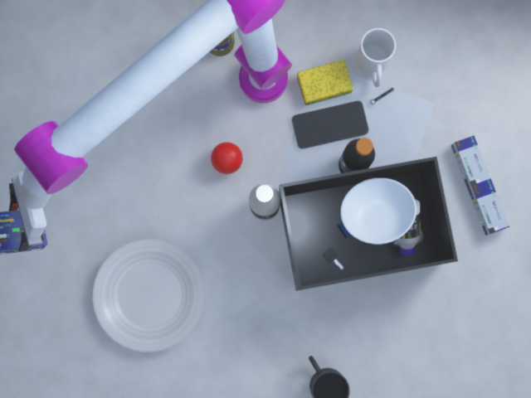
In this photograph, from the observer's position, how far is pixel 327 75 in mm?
1861

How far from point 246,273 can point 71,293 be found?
35.6 cm

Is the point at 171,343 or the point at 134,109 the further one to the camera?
the point at 171,343

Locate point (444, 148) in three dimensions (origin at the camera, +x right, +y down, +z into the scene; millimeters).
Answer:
(369, -105, 1878)

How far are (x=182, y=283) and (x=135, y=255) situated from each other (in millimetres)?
110

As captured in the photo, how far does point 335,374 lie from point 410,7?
77.6cm

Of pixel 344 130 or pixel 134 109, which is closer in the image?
pixel 134 109

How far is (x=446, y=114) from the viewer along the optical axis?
1885 millimetres

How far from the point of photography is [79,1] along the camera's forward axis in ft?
6.28

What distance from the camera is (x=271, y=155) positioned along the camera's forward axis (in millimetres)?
1876

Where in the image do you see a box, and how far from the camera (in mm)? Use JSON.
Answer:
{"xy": [479, 185], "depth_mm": 1828}

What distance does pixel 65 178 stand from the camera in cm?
138.1

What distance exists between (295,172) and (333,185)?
0.09 meters

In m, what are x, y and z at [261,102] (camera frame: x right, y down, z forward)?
(-0.008, -0.199, 1.876)

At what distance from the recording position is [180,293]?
184.2 cm

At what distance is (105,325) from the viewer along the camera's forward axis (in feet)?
5.97

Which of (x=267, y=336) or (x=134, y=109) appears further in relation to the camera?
(x=267, y=336)

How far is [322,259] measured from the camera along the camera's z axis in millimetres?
1849

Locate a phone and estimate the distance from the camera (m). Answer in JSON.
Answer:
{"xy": [330, 124], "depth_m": 1.875}
